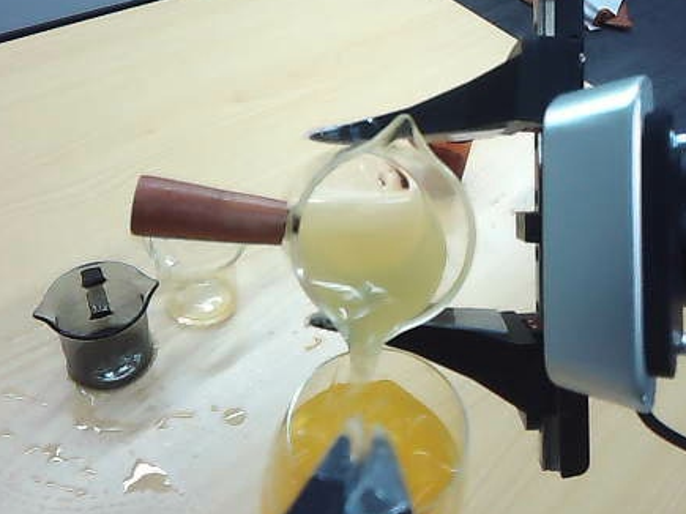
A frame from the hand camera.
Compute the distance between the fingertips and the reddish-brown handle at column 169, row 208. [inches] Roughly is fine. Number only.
6
